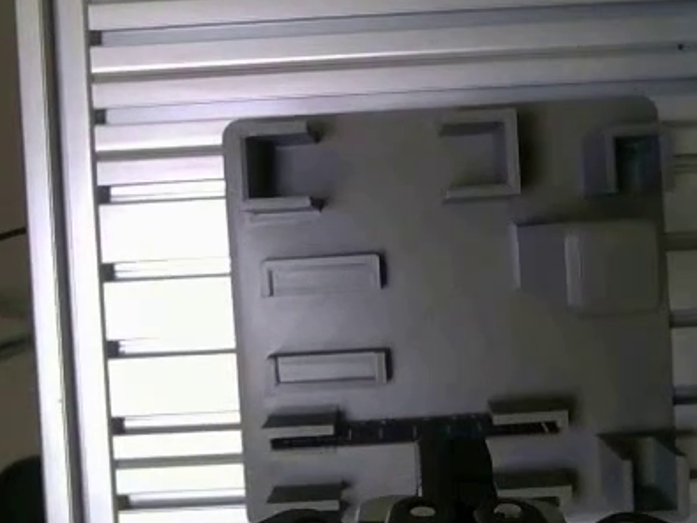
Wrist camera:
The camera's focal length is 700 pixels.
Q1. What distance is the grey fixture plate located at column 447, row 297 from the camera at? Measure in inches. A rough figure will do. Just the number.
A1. 14

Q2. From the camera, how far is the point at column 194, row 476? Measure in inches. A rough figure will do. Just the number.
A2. 14

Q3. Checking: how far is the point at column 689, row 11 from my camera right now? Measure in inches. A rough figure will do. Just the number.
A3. 13

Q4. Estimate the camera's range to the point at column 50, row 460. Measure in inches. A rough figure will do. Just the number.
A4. 14

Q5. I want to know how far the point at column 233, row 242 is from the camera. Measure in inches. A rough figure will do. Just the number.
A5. 14

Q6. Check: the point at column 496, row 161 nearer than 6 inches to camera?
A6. no

